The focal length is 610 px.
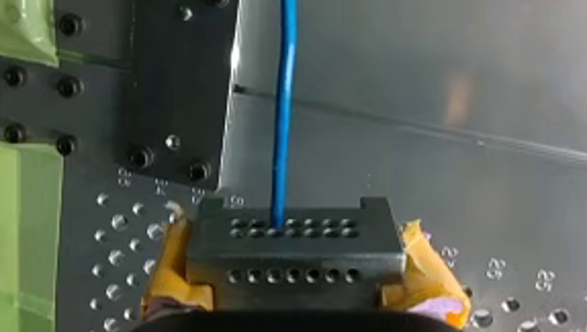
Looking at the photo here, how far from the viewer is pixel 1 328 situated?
352mm

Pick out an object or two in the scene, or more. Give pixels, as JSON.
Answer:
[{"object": "cable", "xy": [285, 50]}]

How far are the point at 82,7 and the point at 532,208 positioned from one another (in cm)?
22.0

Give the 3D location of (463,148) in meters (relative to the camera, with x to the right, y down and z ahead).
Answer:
(0.071, -0.007, 0.259)

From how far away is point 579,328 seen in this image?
26.7cm

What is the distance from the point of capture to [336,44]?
261mm

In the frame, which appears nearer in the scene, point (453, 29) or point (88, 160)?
point (453, 29)

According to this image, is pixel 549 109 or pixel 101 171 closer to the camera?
pixel 549 109

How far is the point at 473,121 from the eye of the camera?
0.255 meters

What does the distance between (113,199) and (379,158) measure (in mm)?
136

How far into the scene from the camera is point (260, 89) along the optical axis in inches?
10.83

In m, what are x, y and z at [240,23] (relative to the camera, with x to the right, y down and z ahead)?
(-0.023, -0.062, 0.268)

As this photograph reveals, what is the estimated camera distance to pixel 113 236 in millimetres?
316

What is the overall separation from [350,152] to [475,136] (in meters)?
0.053

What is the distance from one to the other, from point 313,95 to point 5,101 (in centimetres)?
16.0

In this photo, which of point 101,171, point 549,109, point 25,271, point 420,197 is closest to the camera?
point 549,109

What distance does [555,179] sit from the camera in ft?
0.830

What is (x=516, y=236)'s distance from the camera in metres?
0.263
